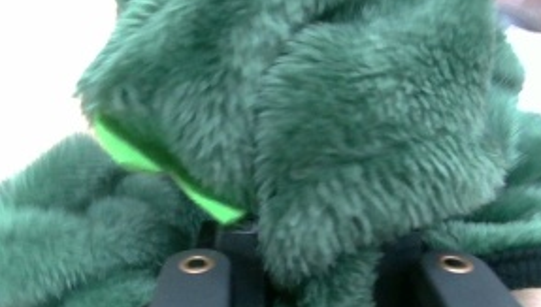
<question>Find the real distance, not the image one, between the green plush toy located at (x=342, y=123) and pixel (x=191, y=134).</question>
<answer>About 1.1 in.</answer>
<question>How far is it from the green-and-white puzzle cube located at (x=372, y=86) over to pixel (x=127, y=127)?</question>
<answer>Not visible.</answer>
